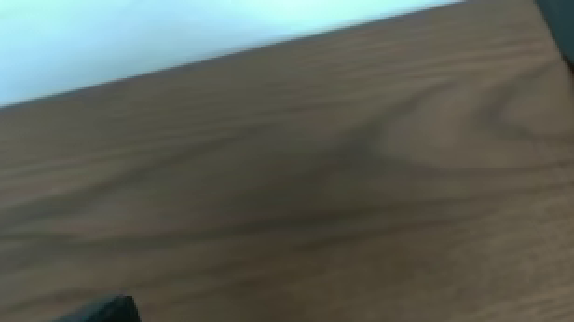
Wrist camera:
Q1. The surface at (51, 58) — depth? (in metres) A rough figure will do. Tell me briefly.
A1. The camera sees the surface at (51, 58) at a depth of 0.45 metres.

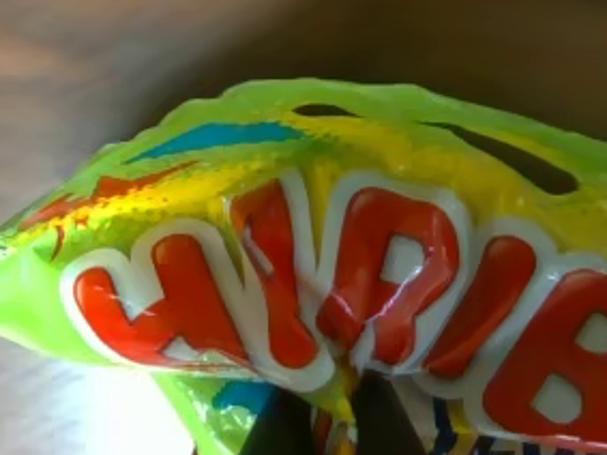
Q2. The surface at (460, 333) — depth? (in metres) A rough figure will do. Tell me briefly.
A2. The camera sees the surface at (460, 333) at a depth of 0.08 metres.

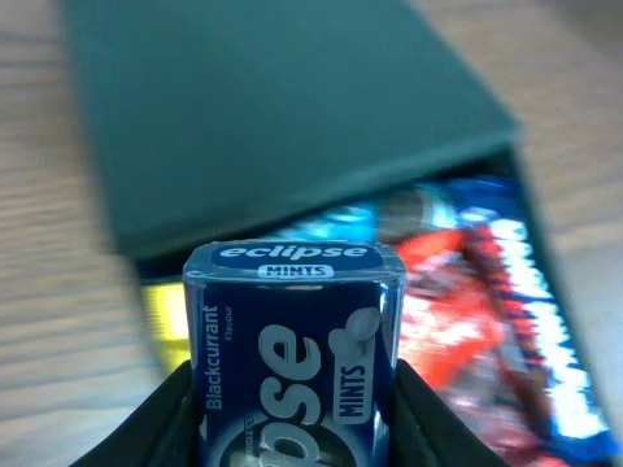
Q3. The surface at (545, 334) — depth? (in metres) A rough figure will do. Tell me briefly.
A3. The camera sees the surface at (545, 334) at a depth of 0.20 metres.

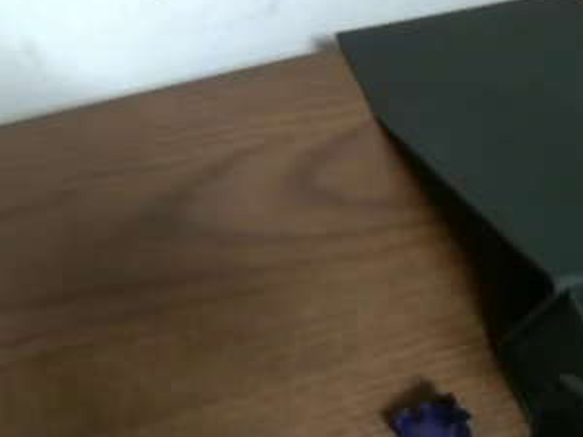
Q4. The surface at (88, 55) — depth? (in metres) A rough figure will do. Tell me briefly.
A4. The camera sees the surface at (88, 55) at a depth of 0.42 metres.

